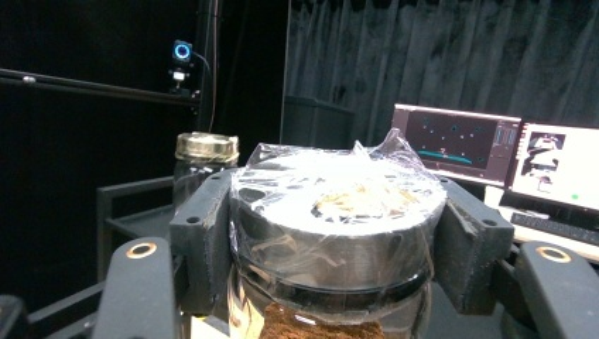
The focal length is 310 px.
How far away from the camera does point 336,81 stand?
87.60 inches

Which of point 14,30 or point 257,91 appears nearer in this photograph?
point 14,30

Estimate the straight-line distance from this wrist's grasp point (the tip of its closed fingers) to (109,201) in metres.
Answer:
0.26

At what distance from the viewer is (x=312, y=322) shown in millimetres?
71

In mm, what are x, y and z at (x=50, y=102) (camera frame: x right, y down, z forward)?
(-800, -216, 980)

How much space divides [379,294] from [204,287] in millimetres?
41

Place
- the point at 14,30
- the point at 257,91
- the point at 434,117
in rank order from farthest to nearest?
the point at 434,117 > the point at 257,91 > the point at 14,30

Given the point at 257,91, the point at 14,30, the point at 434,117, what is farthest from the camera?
the point at 434,117

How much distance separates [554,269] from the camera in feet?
0.19

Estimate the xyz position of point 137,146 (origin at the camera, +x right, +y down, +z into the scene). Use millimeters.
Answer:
(-682, -99, 1296)

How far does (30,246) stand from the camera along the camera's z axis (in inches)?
40.21

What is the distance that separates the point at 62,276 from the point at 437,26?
2289mm

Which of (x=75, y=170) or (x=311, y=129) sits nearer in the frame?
(x=75, y=170)

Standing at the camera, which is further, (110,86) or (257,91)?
(257,91)

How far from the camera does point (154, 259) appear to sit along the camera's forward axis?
0.06 meters

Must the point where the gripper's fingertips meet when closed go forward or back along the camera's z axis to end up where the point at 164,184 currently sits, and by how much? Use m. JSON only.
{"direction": "forward", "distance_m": 0.233}

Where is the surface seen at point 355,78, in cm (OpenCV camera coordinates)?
(39.8, -64.4, 217.3)

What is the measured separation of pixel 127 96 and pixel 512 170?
1.82m

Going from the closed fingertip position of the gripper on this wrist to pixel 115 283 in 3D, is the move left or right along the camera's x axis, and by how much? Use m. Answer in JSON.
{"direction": "left", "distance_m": 0.043}

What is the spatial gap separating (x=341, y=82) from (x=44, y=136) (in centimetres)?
174.7

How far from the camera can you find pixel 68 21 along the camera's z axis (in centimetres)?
102.9

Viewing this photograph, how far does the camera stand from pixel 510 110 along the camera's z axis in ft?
5.66

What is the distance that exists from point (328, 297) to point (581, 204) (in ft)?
6.12

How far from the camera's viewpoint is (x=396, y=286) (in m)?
0.07

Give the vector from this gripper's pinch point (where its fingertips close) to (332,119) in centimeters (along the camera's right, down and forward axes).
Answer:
(19.7, -31.3, 177.1)

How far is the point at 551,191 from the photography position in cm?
148.2

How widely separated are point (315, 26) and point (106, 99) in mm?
1599
